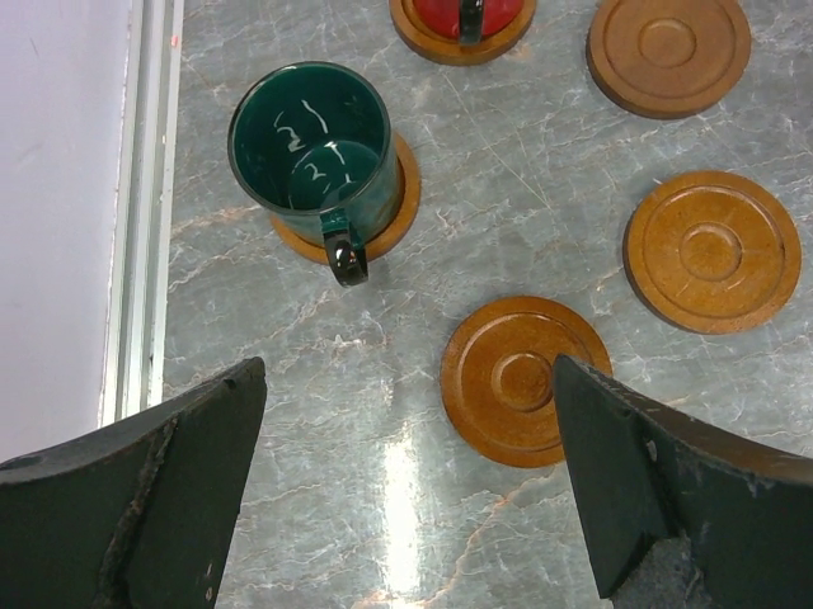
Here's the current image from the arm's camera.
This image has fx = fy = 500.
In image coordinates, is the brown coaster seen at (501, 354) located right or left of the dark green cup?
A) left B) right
B) right

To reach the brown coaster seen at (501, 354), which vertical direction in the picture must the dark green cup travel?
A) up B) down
B) down

